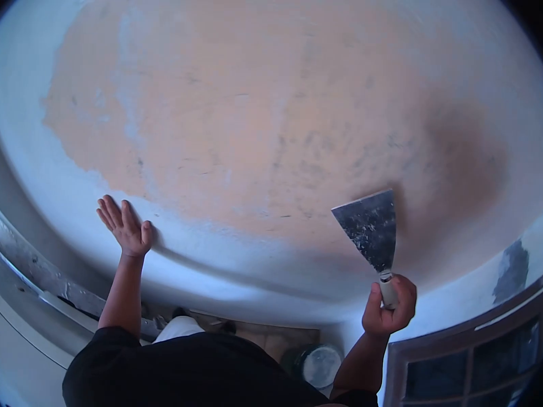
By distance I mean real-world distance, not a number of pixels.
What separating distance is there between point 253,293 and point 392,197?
579mm

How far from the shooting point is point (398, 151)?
0.202 m

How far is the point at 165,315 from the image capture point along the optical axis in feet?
3.977

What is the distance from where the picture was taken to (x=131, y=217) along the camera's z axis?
33.0 cm

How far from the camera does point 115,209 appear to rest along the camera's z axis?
31.0 centimetres

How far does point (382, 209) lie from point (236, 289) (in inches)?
22.02

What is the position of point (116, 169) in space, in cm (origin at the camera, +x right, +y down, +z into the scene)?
(-22.6, -5.4, 24.3)

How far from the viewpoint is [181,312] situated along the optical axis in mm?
1115

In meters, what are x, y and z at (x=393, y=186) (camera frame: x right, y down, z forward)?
(0.162, -0.024, 0.244)

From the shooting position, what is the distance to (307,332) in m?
1.311

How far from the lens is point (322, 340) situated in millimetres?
1245

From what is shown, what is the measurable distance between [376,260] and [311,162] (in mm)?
149

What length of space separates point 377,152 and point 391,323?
9.38 inches

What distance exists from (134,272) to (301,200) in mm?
364

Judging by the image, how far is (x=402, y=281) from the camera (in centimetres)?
22.9

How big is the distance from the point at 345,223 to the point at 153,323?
1.620 m

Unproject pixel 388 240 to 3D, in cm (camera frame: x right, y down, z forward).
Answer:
(14.1, 4.3, 22.2)

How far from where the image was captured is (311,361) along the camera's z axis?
894mm
